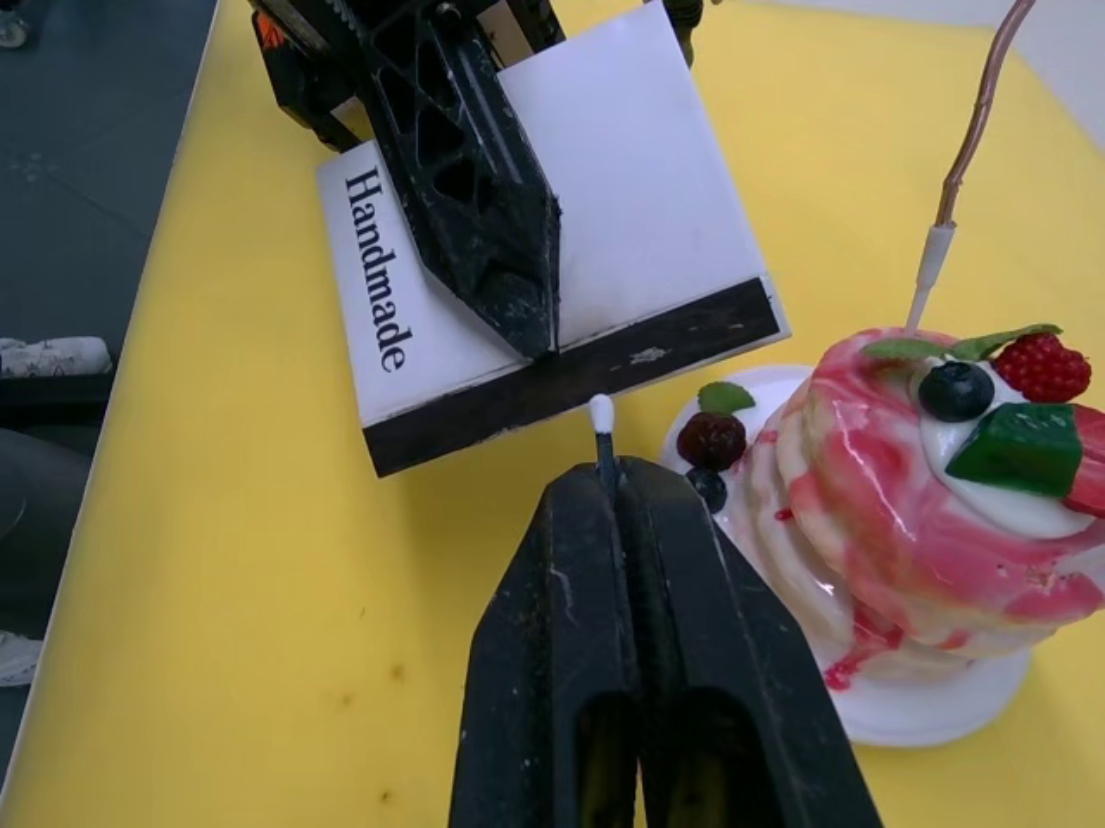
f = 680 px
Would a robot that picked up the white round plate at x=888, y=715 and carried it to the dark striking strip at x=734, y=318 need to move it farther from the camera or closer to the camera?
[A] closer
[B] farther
A
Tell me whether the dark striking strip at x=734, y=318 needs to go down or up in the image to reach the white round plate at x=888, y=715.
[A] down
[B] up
A
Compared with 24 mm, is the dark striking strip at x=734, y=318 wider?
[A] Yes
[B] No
B
